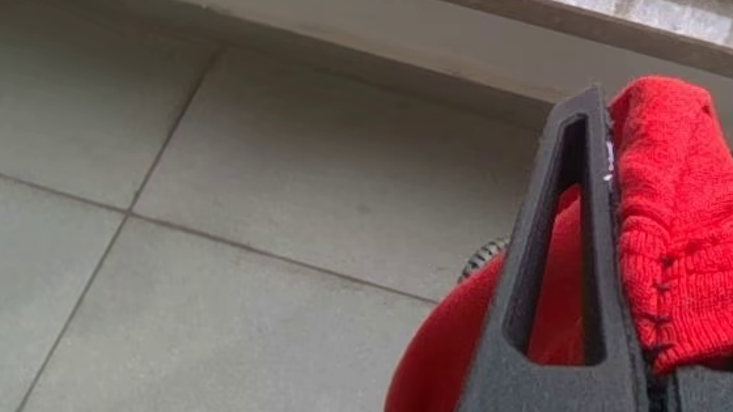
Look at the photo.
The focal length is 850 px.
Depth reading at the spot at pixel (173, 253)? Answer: approx. 40.9 in
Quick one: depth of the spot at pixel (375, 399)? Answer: approx. 37.1 in
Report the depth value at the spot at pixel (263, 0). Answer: approx. 39.6 in
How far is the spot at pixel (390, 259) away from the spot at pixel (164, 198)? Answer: approx. 11.0 in
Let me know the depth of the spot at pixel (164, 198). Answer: approx. 42.1 in
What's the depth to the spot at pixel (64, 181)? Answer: approx. 43.1 in
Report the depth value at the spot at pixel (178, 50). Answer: approx. 45.2 in
